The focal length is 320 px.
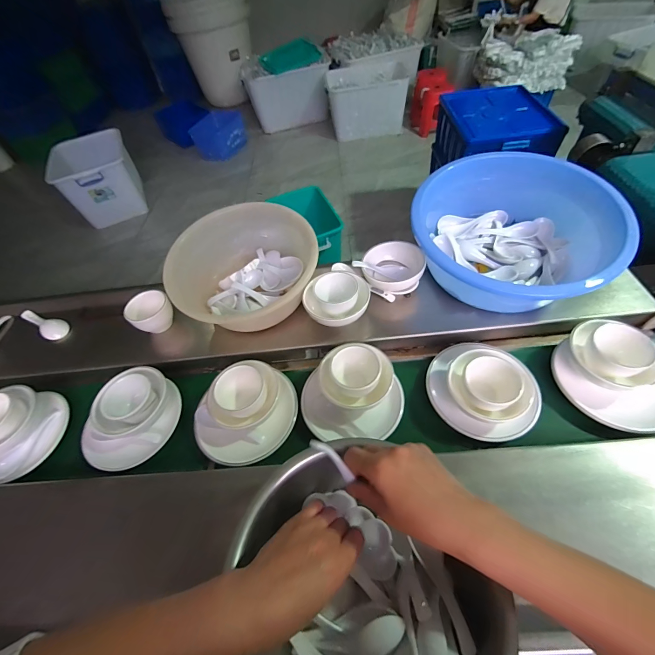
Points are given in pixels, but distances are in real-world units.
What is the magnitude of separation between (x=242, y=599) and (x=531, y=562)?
0.719 feet

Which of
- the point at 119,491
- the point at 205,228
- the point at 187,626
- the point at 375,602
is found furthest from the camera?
the point at 205,228

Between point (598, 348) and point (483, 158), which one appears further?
point (483, 158)

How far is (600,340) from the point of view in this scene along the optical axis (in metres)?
0.496

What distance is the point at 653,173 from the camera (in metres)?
0.808

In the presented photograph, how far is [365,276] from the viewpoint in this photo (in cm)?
61.0

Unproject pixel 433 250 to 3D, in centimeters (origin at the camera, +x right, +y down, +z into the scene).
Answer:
(17.6, -12.8, 53.5)

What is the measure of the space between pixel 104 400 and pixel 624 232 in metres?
0.847

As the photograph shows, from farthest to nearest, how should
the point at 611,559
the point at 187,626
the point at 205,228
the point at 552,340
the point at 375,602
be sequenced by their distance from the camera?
1. the point at 205,228
2. the point at 552,340
3. the point at 611,559
4. the point at 375,602
5. the point at 187,626

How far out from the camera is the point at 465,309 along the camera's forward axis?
0.577m

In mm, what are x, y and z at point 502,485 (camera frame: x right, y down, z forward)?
(221, 200, 405)

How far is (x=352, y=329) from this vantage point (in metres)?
0.607

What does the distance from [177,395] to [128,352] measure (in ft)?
0.546

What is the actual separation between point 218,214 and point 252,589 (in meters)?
0.586

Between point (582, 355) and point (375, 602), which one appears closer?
point (375, 602)

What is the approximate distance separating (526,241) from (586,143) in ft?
1.986

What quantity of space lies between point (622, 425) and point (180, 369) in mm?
702

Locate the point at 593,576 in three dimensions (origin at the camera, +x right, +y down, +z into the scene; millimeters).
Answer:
(192, 180, 232)

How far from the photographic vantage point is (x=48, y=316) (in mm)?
689

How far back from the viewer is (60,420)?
570 millimetres

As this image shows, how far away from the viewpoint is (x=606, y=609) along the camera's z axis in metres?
0.221

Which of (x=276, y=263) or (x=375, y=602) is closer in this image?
(x=375, y=602)

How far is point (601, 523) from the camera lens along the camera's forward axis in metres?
0.375
